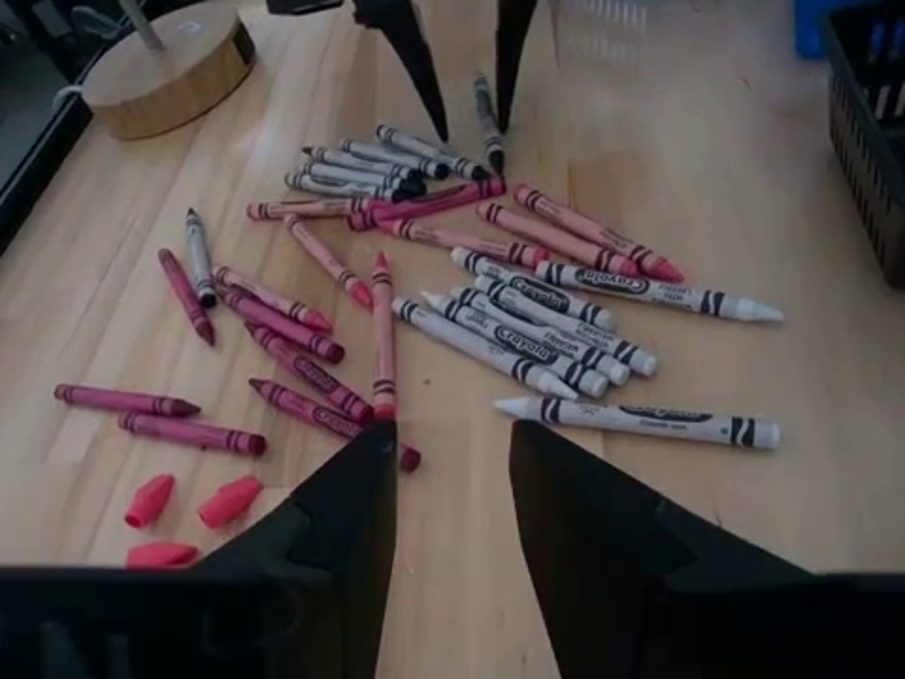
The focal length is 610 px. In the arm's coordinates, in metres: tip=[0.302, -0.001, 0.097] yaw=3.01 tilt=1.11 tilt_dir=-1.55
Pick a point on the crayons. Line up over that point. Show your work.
Crayons: at (553, 300)
Spot straight below the gripper: (539, 630)
Error right in the picture: about 0.025 m
Error up in the picture: about 0.118 m
Picture right, in the arm's axes = (cos(yaw), sin(yaw)) = (cos(3.01), sin(3.01)) = (-0.991, 0.131)
Picture up, in the arm's axes = (-sin(yaw), cos(yaw)) = (-0.131, -0.991)
Move = error right * picture right + error up * picture up = 0.025 * (-0.991, 0.131) + 0.118 * (-0.131, -0.991) = (-0.040, -0.114) m
New position = tip + move = (0.302, -0.001) + (-0.040, -0.114) = (0.262, -0.115) m
Distance to move = sqrt((-0.040)^2 + (-0.114)^2) = 0.121 m
Lined up before moving (within 0.02 m)? 0.121 >= 0.02, so no
